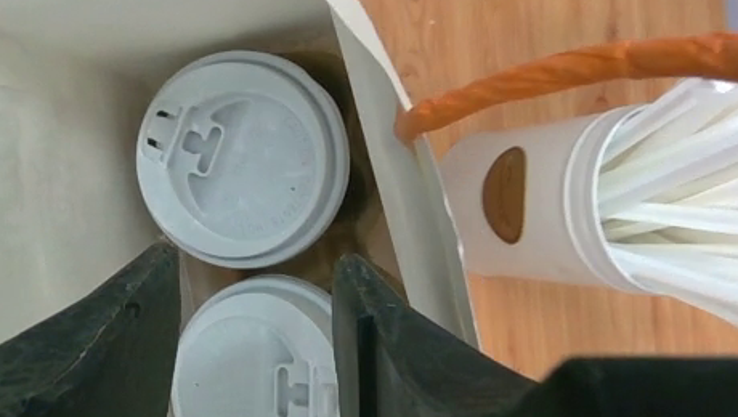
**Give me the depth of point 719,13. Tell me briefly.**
Approximately 25.4 inches.

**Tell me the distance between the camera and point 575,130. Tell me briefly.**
Around 15.8 inches.

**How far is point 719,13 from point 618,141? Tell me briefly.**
13.7 inches

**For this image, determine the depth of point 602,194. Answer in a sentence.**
Point 602,194 sits about 15.6 inches away.

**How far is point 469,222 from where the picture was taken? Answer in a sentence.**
It's about 18.4 inches away.

